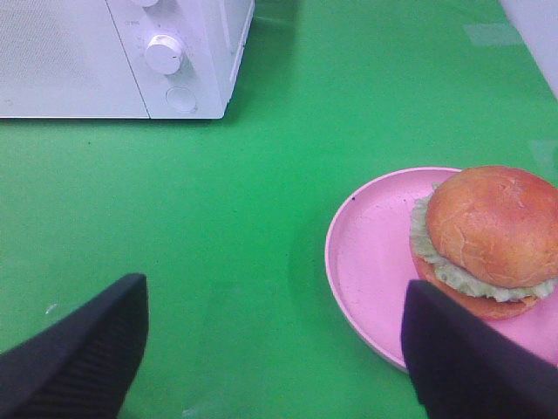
Is the microwave at pixel (80,58) on the gripper's right or left side?
Options: left | right
left
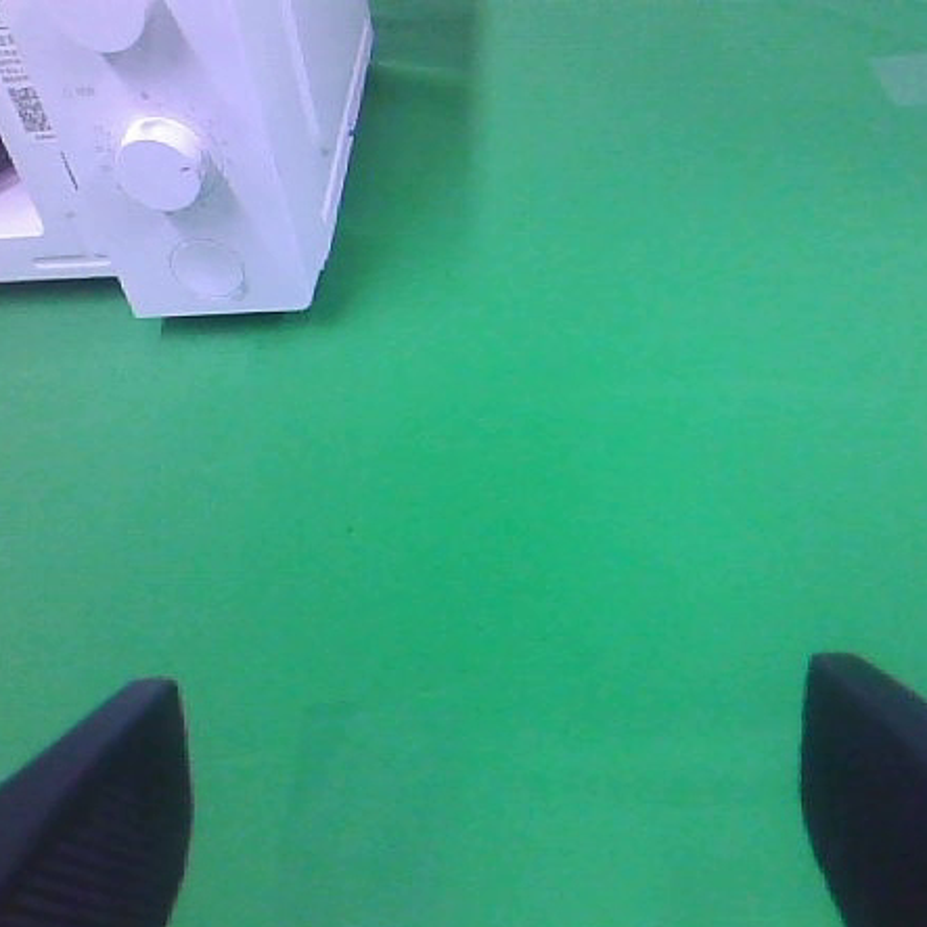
Is the round flush button at pixel (208,266) on the gripper's right or left side?
Options: left | right
left
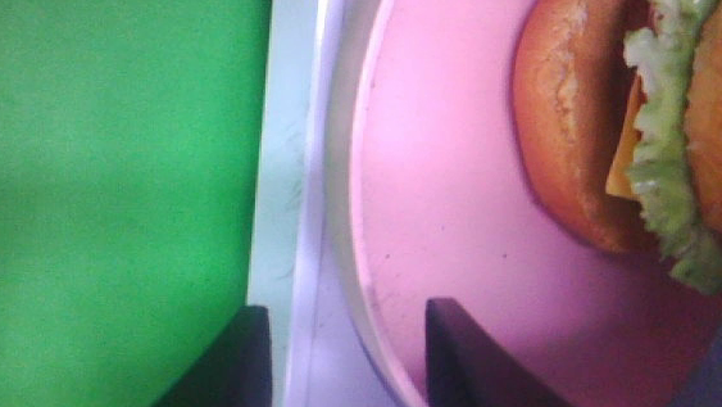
Is the pink plate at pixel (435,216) on the gripper's right or left side?
Options: left | right
right
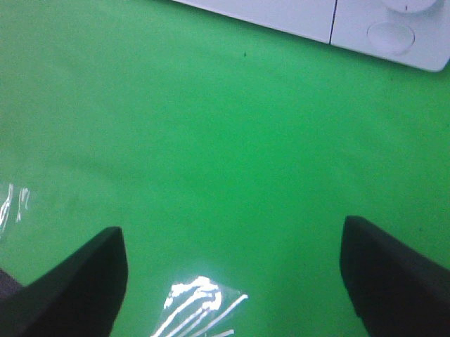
Is the microwave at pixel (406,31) on the gripper's right or left side?
Options: left | right
right
